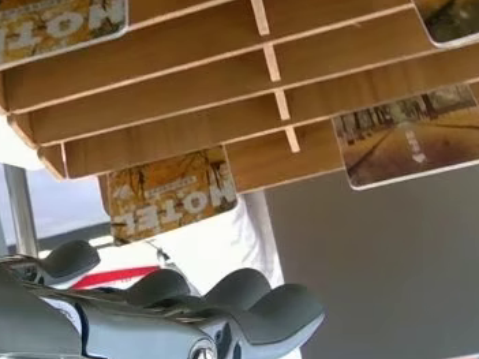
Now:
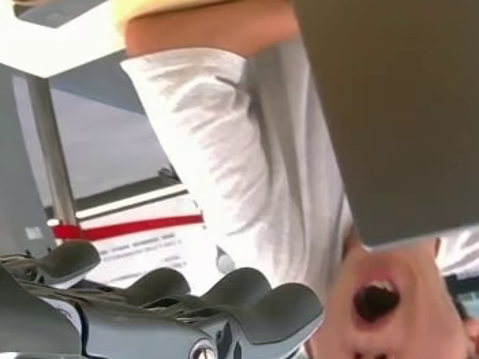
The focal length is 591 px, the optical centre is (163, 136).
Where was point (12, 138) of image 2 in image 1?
out of view
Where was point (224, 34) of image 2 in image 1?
hidden
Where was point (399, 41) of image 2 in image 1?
[340, 214]
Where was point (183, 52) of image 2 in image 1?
hidden
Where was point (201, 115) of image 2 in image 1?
hidden
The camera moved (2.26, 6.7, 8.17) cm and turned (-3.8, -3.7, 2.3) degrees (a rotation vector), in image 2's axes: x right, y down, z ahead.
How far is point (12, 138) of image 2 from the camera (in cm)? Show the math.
Same point in image 1: out of view, so can't triangulate
Depth ~ 152.1 cm
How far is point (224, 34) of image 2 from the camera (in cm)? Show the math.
Same point in image 1: hidden, so can't triangulate
Depth ~ 58.6 cm
